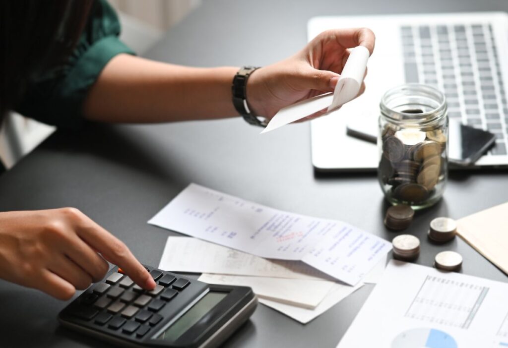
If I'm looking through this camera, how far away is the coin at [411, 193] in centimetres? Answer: roughly 86.4 cm
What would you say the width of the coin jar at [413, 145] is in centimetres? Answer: roughly 5.9 cm
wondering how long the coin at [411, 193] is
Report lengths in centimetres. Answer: roughly 3.0 cm
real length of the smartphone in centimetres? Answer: roughly 13.6 cm
